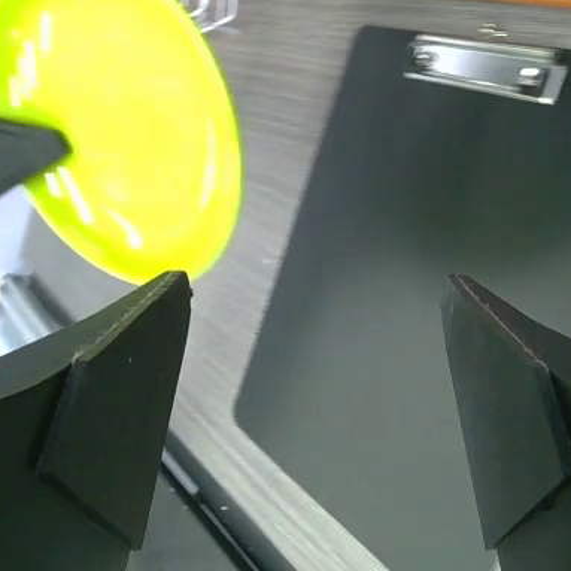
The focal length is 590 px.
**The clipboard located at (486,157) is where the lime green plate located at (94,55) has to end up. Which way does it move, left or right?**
right

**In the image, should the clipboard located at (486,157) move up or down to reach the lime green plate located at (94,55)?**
up

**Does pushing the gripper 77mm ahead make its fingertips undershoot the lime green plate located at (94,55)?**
yes

